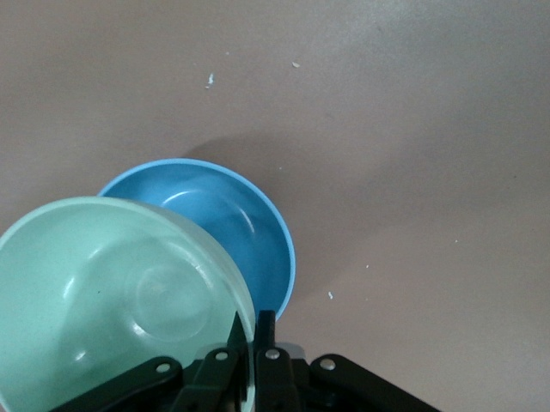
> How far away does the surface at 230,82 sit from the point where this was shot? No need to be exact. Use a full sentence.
The surface at 230,82 sits 223 millimeters from the camera.
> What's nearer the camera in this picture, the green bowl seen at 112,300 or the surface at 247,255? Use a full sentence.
Of the green bowl seen at 112,300 and the surface at 247,255, the lower depth value goes to the green bowl seen at 112,300.
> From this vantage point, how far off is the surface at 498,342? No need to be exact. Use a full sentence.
From where the picture was taken, the surface at 498,342 is about 277 millimeters away.
